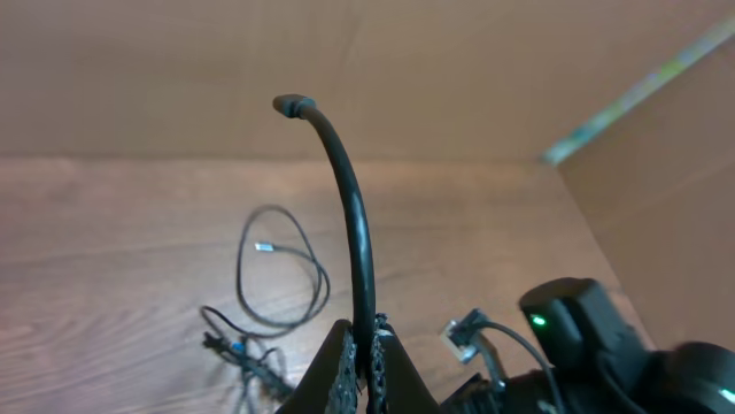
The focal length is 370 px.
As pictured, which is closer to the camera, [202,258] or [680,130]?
[202,258]

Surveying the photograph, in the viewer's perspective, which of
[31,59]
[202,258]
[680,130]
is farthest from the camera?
[680,130]

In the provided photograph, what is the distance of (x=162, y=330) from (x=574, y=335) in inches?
19.54

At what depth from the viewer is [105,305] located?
49.2cm

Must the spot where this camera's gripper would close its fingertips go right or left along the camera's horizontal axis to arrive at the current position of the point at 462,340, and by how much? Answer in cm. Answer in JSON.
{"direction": "right", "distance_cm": 9.4}

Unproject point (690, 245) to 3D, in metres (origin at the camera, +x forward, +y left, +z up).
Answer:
(0.792, -0.691, -0.081)

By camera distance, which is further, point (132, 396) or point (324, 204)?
point (324, 204)

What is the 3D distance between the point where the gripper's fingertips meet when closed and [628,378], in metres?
0.30

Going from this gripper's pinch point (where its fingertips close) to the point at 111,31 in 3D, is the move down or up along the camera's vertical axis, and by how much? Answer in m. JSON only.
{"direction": "up", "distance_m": 0.234}

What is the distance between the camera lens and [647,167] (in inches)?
33.81

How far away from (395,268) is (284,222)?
0.721ft

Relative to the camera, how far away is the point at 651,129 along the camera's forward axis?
84.9cm

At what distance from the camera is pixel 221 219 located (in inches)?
24.08

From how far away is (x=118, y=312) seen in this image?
1.621 feet

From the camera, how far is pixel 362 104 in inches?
25.35

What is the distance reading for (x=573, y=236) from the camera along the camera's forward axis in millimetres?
944

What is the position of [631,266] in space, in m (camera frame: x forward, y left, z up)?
(0.900, -0.639, -0.143)

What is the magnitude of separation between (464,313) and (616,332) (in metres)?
0.41

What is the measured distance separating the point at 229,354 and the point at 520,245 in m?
0.65

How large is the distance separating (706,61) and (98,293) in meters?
1.17

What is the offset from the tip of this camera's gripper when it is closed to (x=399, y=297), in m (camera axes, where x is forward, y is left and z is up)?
(0.572, -0.055, -0.126)

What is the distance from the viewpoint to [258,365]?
52.8cm

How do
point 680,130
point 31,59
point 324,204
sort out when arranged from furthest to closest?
point 680,130 > point 324,204 > point 31,59

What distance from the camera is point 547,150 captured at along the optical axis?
100.4 cm

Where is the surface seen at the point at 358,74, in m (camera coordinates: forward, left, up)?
(0.579, 0.015, 0.207)

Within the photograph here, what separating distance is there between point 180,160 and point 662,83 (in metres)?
1.01
